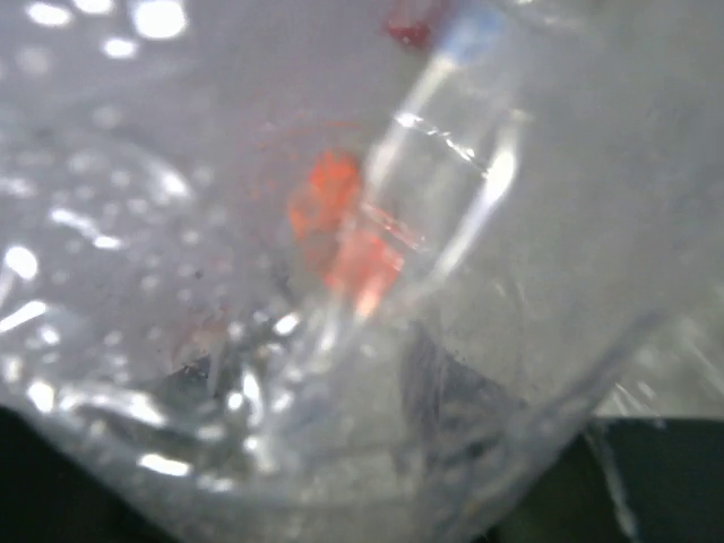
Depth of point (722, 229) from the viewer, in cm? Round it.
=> Approx. 27 cm
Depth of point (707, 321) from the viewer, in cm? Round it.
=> Approx. 26 cm
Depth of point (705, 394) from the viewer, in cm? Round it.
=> Approx. 25 cm
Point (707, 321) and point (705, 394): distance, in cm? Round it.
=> Approx. 4 cm
